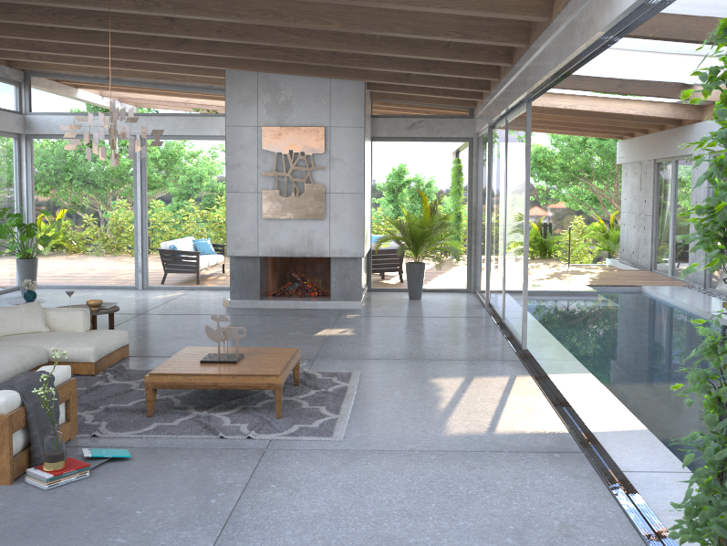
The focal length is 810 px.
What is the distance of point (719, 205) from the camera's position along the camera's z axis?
2569 mm

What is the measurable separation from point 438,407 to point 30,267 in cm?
902

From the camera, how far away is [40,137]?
14168 mm

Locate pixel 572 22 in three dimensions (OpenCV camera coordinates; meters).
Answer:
(1.49, -1.78, 5.66)

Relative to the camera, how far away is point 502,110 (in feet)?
32.2

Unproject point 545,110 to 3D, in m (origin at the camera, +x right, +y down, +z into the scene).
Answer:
(3.66, -3.27, 16.11)

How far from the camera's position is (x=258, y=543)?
408cm

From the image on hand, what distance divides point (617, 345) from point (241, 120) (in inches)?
243

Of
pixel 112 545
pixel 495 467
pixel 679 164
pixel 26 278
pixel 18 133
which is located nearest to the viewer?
pixel 112 545

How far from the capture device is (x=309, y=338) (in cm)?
967

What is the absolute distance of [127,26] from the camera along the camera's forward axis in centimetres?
888

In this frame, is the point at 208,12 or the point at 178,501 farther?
the point at 208,12

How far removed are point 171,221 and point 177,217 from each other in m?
0.13

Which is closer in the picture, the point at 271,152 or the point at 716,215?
the point at 716,215

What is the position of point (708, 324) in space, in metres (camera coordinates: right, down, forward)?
(4.79, 0.72, 11.07)

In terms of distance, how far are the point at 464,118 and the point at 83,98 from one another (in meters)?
6.59

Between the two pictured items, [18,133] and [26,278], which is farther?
[18,133]

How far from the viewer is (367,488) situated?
4.82 meters

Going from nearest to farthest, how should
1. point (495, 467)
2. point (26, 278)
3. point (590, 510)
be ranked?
point (590, 510) → point (495, 467) → point (26, 278)

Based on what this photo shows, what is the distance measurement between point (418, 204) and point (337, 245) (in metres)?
2.53

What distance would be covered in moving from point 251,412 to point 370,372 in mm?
1715

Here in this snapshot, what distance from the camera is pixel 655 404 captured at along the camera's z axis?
6915mm

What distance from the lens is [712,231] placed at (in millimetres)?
2803
